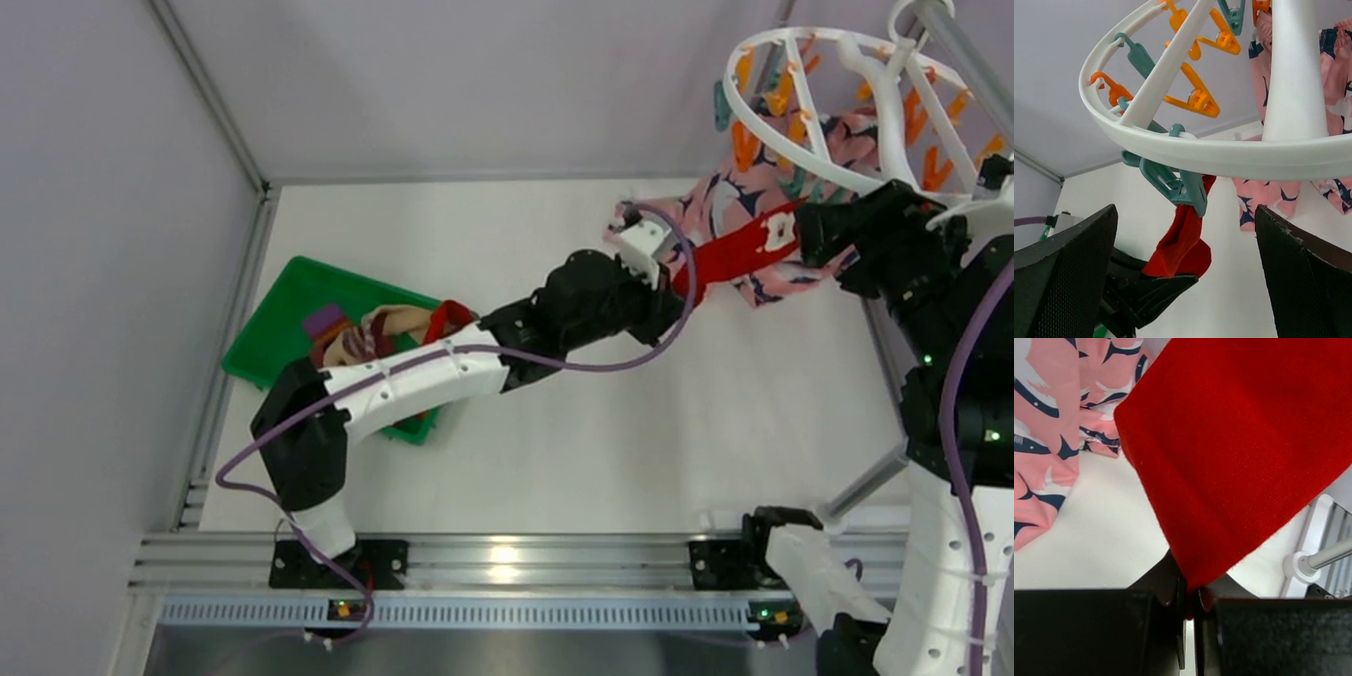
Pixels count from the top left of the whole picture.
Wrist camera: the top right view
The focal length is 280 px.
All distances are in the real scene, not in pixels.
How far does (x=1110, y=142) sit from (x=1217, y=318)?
624 millimetres

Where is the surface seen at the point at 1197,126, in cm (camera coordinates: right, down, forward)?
(4.6, -12.8, 82.9)

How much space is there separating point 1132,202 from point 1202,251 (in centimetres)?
53.8

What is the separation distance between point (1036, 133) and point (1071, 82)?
27.9cm

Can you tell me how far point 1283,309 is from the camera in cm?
10.1

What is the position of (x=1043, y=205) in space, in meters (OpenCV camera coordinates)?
(-0.527, 0.140, 1.052)

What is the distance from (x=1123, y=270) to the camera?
300 millimetres

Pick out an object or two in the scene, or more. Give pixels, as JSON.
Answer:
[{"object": "red sock", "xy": [1181, 246]}, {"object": "teal peg", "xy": [1178, 186]}]

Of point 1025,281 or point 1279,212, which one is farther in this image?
point 1279,212

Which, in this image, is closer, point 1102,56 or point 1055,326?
point 1055,326

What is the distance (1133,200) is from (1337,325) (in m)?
0.798

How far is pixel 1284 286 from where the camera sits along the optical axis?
0.100 m

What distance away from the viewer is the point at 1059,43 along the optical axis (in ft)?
2.086

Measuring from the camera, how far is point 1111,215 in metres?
0.136

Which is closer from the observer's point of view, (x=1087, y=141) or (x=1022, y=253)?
(x=1022, y=253)

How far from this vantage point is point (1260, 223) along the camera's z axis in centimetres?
13.6

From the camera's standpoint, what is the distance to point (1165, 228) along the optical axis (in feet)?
2.375

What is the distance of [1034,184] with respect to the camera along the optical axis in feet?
3.419
